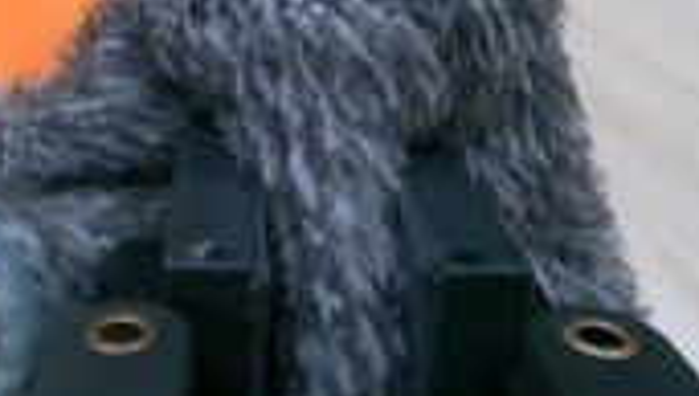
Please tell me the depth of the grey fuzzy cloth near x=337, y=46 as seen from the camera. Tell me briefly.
The camera is 8.6cm from the grey fuzzy cloth near x=337, y=46.
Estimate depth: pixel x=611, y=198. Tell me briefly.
It's about 24.1cm away.
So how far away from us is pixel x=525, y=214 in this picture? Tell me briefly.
Roughly 10.1cm from the viewpoint.
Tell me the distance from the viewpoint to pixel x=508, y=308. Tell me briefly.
Pixel x=508, y=308 sits about 7.6cm away.
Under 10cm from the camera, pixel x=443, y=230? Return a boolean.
true
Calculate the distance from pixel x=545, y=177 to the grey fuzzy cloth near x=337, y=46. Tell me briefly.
It comes to 3.0cm.
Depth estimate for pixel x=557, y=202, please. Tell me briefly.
Looks like 10.2cm.
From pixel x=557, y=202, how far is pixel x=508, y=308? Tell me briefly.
About 3.0cm.
